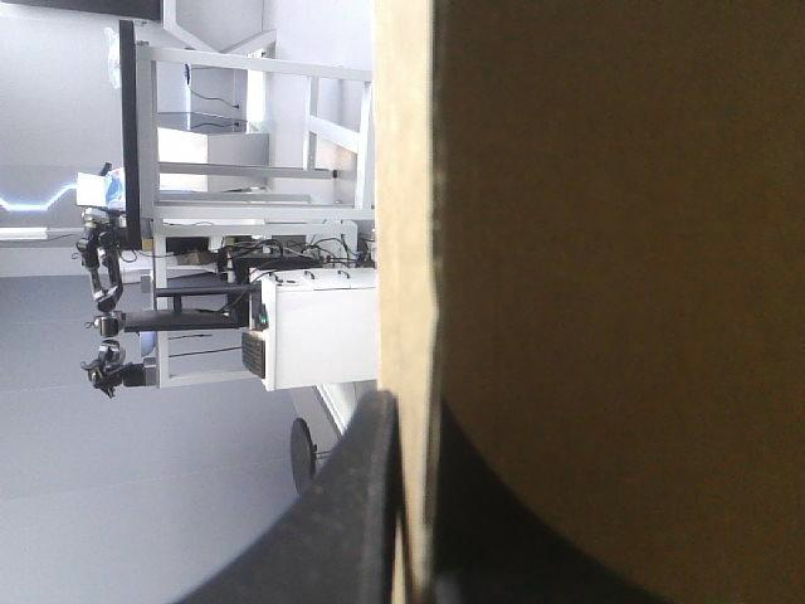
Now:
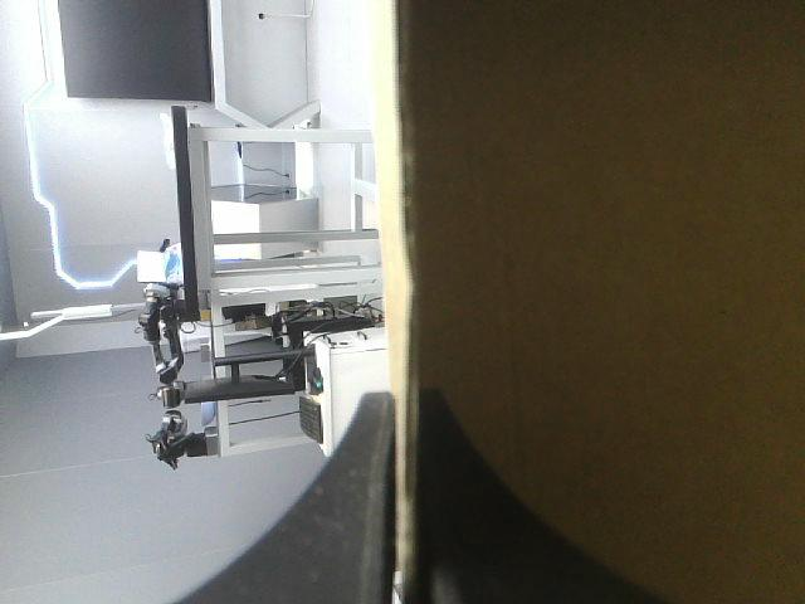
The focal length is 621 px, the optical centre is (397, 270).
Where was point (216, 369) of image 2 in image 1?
[158, 300]
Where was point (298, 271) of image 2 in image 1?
[246, 206]
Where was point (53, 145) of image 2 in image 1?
out of view
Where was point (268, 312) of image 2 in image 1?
[213, 246]
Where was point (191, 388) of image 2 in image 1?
[130, 318]
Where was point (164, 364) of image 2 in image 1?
[102, 292]
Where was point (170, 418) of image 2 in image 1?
[107, 347]
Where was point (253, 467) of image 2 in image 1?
[192, 400]
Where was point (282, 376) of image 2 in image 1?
[226, 312]
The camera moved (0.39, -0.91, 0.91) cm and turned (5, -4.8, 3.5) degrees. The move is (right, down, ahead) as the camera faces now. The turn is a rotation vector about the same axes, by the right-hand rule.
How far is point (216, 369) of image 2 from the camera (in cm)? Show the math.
In image 1: (158, 300)
Lens distortion: small
With the camera's turn undone = (158, 300) rotated by (-5, 4.8, -3.5) degrees = (218, 366)
Disparity in y = 366 - 369 = -3 px, too small to triangulate
Estimated depth ≈ 236.6 cm
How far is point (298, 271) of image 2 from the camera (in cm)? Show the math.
In image 1: (246, 206)
Lens distortion: small
With the camera's turn undone = (246, 206) rotated by (-5, 4.8, -3.5) degrees = (299, 269)
Disparity in y = 269 - 271 = -2 px, too small to triangulate
Estimated depth ≈ 252.4 cm
